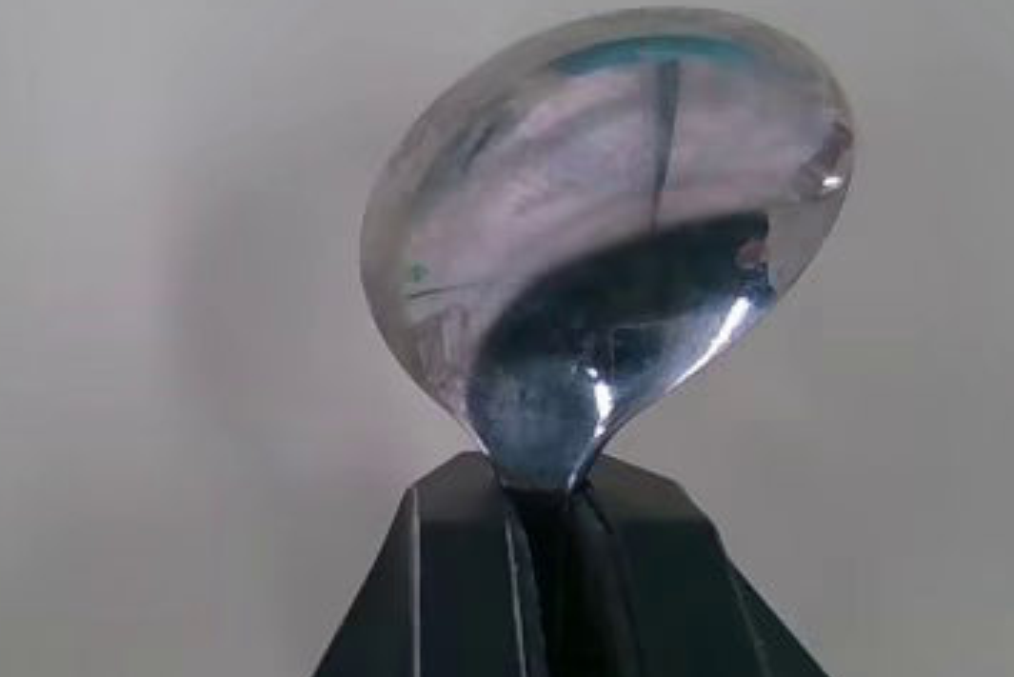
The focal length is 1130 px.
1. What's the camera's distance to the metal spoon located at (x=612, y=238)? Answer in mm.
I'd say 91 millimetres.
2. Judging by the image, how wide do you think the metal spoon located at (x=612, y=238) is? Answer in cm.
Around 4.6 centimetres across.
